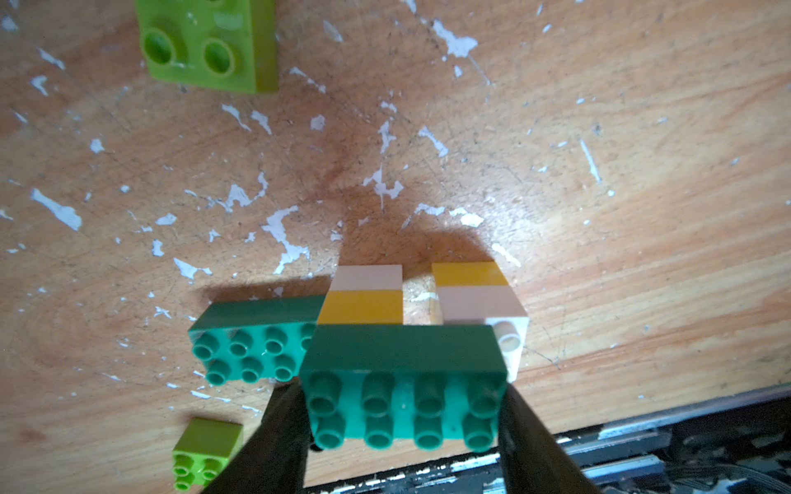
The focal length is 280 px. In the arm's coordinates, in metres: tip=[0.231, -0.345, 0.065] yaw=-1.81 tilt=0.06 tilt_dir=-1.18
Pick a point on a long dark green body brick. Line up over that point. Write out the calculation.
Long dark green body brick: at (394, 381)
Going straight down, the gripper lands at: (400, 397)
Error right in the image ≈ -0.002 m
Error up in the image ≈ 0.014 m
Image right, in the arm's axes = (cos(yaw), sin(yaw)) = (cos(-1.81), sin(-1.81)) = (-0.237, -0.972)
Image up, in the arm's axes = (-sin(yaw), cos(yaw)) = (0.972, -0.237)
Move = error right * image right + error up * image up = -0.002 * (-0.237, -0.972) + 0.014 * (0.972, -0.237) = (0.014, -0.001) m
Target = tip + move = (0.231, -0.345) + (0.014, -0.001) = (0.245, -0.346) m
Distance to move = sqrt(0.014^2 + (-0.001)^2) = 0.014 m
Lined up to begin with (within 0.02 m)? 0.014 < 0.02, so yes
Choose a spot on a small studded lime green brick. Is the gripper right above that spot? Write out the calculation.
Small studded lime green brick: at (210, 443)
Going straight down, the gripper lands at: (400, 397)
Error right in the image ≈ -0.115 m
Error up in the image ≈ -0.091 m
Image right, in the arm's axes = (cos(yaw), sin(yaw)) = (cos(-1.81), sin(-1.81)) = (-0.237, -0.972)
Image up, in the arm's axes = (-sin(yaw), cos(yaw)) = (0.972, -0.237)
Move = error right * image right + error up * image up = -0.115 * (-0.237, -0.972) + (-0.091) * (0.972, -0.237) = (-0.061, 0.133) m
Target = tip + move = (0.231, -0.345) + (-0.061, 0.133) = (0.170, -0.212) m
Distance to move = sqrt((-0.061)^2 + 0.133^2) = 0.146 m
Lined up (within 0.02 m)? 0.146 >= 0.02, so no
